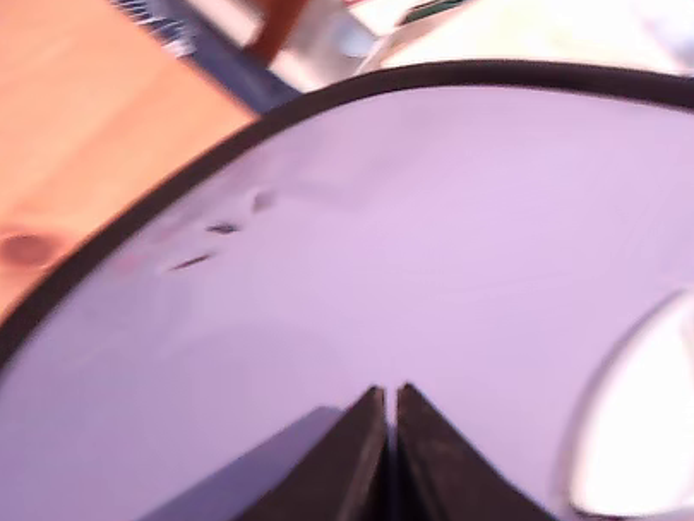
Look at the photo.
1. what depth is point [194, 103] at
0.474 m
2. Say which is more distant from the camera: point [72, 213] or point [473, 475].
point [72, 213]
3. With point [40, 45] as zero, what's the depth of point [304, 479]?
-0.347 m
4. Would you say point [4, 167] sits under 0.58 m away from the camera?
yep
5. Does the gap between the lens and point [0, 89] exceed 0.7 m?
nope
